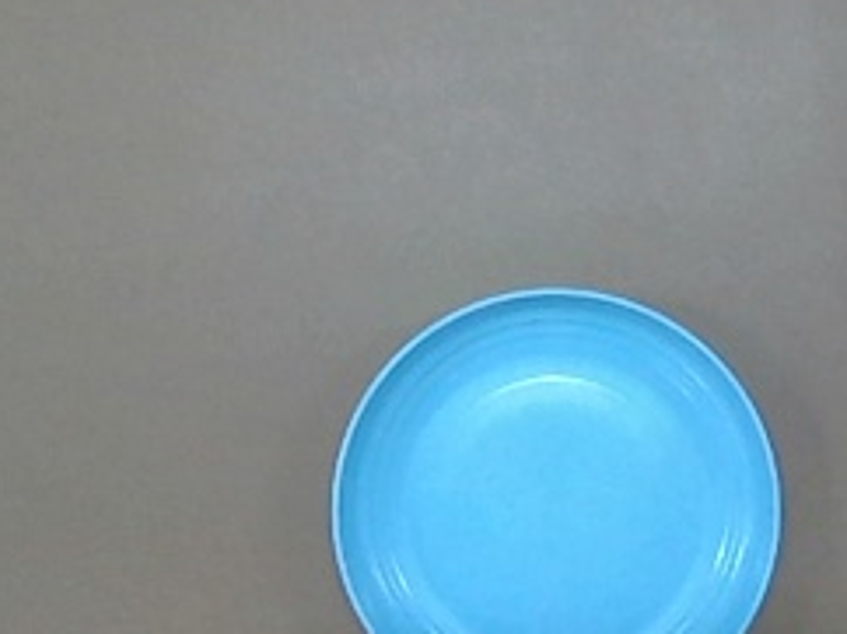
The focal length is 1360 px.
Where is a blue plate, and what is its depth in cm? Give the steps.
Pixel: (551, 492)
Endpoints: (334, 511), (778, 511)
Size in the image = 778 − 334 = 444 px
True size ≈ 19.6 cm
Depth = focal length × true size / size in the image = 1360 × 19.6 / 444 = 60.0 cm
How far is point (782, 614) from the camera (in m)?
0.62
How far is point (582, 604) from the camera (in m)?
0.61
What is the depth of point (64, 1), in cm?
62.1
